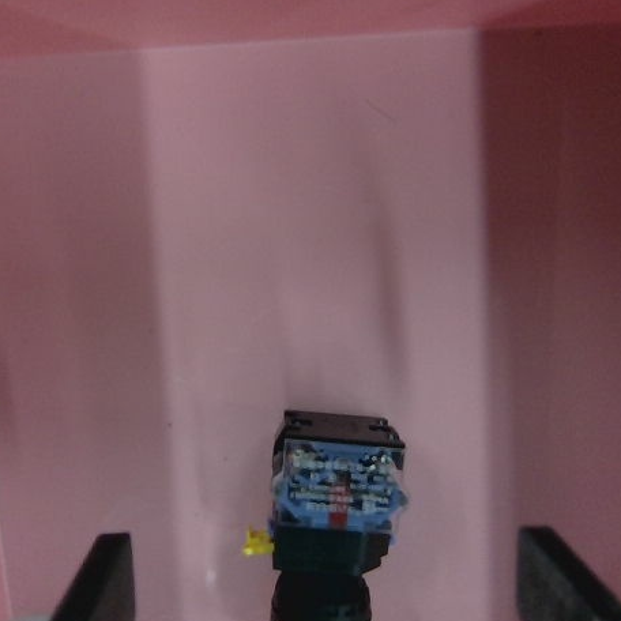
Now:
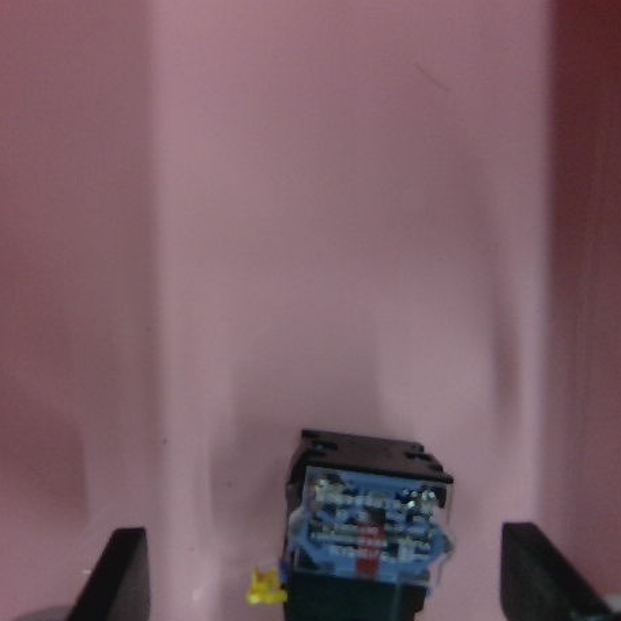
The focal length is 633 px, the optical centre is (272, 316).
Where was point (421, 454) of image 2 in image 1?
[383, 426]
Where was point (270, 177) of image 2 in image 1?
[247, 200]
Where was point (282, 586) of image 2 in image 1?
[271, 539]
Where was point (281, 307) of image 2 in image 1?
[262, 308]
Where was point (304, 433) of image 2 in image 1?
[286, 413]
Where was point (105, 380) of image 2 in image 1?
[117, 376]
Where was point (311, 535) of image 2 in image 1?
[290, 495]
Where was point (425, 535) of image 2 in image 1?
[384, 492]
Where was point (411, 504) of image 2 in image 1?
[373, 467]
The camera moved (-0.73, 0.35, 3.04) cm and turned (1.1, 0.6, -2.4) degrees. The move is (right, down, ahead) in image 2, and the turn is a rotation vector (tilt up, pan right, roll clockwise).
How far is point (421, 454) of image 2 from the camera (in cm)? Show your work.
Match in image 1: (383, 426)
Lens distortion: small
Corrected for the turn = (383, 426) rotated by (-1.1, -0.6, 2.4) degrees = (372, 443)
Disparity in x = 372 - 421 = -49 px
Pixels from centre = 372 - 272 = 100 px
Depth = (focal length · move right - pixels from centre · move ahead) / disparity = (633 · (-0.73) - 100 · 3.04) / (-49) = (-462.09 - 304) / (-49) = -766.09 / (-49) = 15.6 cm
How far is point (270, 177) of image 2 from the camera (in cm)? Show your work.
Match in image 1: (247, 200)
Lens distortion: small
Corrected for the turn = (247, 200) rotated by (-1.1, -0.6, 2.4) degrees = (245, 211)
Disparity in y = 211 - 177 = 34 px
Pixels from centre = 211 - 316 = -105 px
Depth = (focal length · move down - pixels from centre · move ahead) / disparity = (633 · 0.35 - (-105) · 3.04) / 34 = (221.55 - (-319.2)) / 34 = 540.75 / 34 = 15.9 cm
